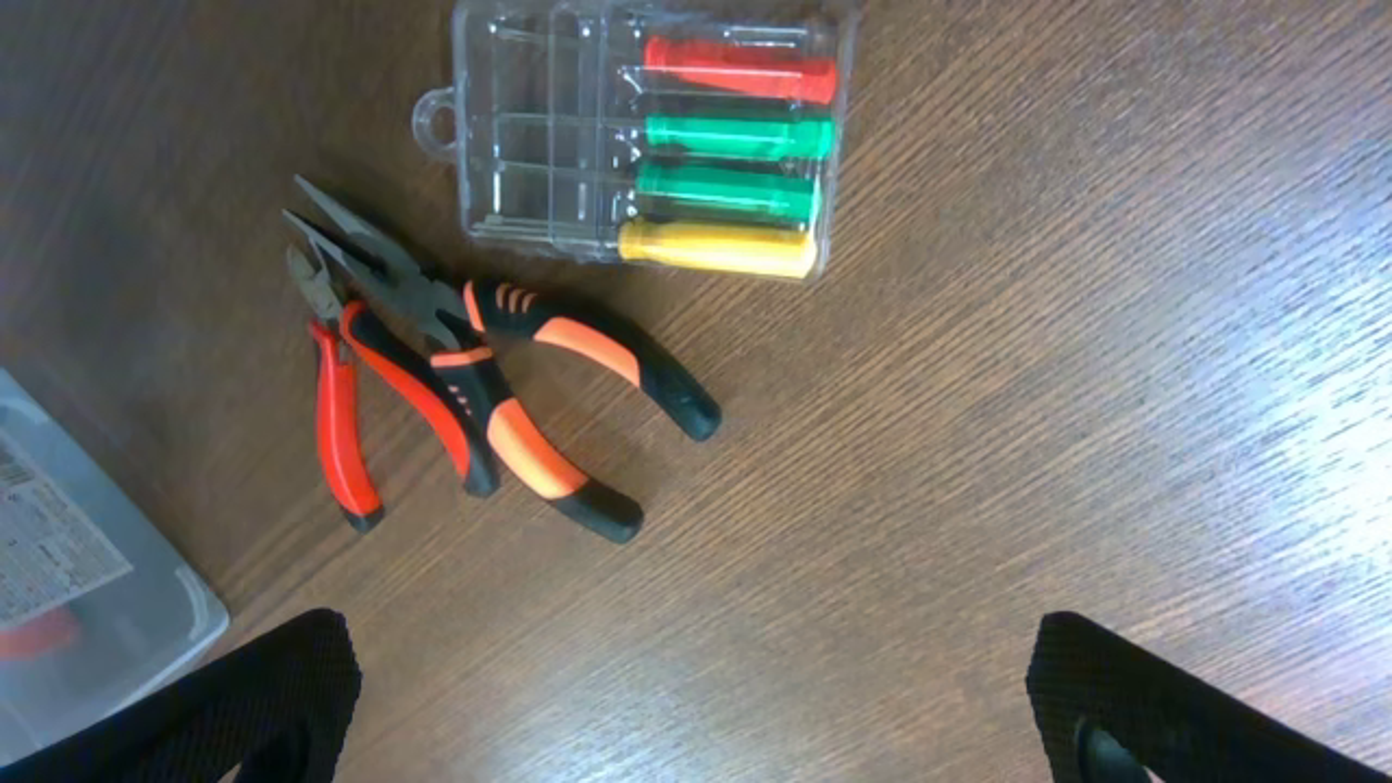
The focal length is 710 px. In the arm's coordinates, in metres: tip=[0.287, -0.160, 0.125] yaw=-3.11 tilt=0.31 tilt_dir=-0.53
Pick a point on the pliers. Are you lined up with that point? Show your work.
Pliers: pixel (512, 425)
Spot straight below the gripper: (805, 390)
Error right in the image ≈ -0.097 m
Error up in the image ≈ -0.016 m
Image right, in the arm's axes = (cos(yaw), sin(yaw)) = (cos(-3.11), sin(-3.11)) = (-1.000, -0.032)
Image up, in the arm's axes = (-sin(yaw), cos(yaw)) = (0.032, -1.000)
Move = error right × image right + error up × image up = -0.097 × (-1.000, -0.032) + (-0.016) × (0.032, -1.000) = (0.096, 0.019) m
Goal = tip + move = (0.287, -0.160) + (0.096, 0.019) = (0.383, -0.141) m
Length of the move = √(0.096² + 0.019²) = 0.098 m
Lined up (within 0.02 m)? 0.098 ≥ 0.02, so no
